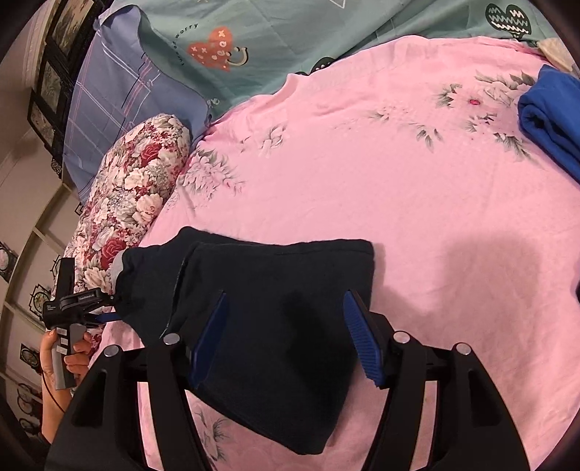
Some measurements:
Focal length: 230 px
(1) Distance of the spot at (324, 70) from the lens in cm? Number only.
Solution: 38.6
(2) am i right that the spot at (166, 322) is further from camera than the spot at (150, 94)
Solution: no
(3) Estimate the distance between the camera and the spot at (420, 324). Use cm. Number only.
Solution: 11.7
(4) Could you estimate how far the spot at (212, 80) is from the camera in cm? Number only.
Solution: 52.7
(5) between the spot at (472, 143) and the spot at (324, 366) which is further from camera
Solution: spot at (472, 143)
